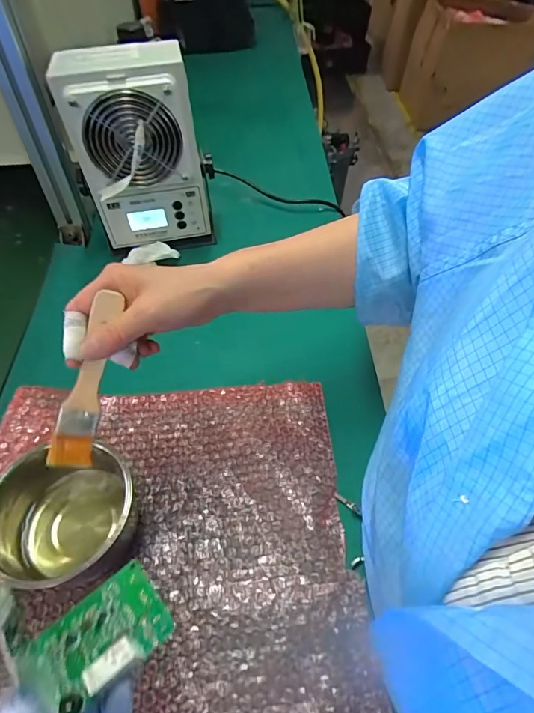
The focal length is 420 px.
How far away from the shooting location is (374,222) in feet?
1.146

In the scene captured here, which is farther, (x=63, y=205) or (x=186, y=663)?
(x=63, y=205)

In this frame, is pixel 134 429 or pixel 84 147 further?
pixel 84 147

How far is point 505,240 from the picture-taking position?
9.15 inches

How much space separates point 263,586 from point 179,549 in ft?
0.281

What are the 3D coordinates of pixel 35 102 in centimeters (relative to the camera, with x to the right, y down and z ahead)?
(-29.2, -32.0, 53.1)

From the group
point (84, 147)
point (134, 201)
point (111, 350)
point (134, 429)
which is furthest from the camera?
point (134, 201)

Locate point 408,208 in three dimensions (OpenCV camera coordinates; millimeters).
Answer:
(105, -109, 310)

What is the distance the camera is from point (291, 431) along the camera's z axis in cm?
46.4

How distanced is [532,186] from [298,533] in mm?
330

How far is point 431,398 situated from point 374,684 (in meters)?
0.268

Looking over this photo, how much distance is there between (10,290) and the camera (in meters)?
0.630

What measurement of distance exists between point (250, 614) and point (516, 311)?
0.322 m

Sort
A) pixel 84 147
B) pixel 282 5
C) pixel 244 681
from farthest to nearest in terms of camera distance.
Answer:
pixel 282 5 > pixel 84 147 > pixel 244 681

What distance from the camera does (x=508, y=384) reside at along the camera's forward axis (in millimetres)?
179

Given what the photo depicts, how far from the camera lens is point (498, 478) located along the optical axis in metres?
0.170

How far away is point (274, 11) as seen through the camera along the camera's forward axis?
1304 millimetres

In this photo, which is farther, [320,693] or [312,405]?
[312,405]

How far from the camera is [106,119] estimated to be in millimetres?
493

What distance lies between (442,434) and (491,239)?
0.120 metres

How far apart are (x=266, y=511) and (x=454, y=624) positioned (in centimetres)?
27.7

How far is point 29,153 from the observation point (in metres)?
0.587

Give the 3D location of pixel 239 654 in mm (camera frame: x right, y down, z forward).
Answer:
(-23, 246, 346)
